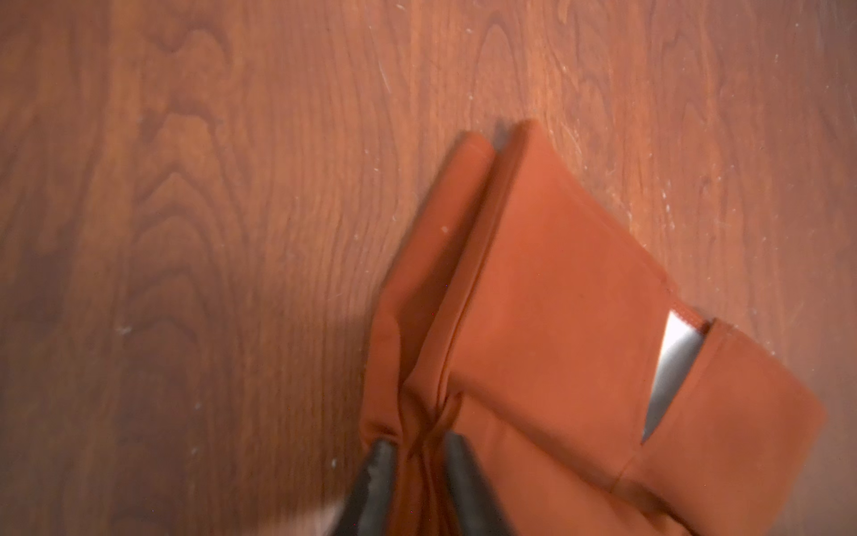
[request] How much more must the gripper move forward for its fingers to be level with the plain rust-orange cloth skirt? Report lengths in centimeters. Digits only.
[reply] 5.2
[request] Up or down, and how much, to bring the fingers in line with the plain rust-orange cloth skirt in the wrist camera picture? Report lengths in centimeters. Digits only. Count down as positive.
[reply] -1.7
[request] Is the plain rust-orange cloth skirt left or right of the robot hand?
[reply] right
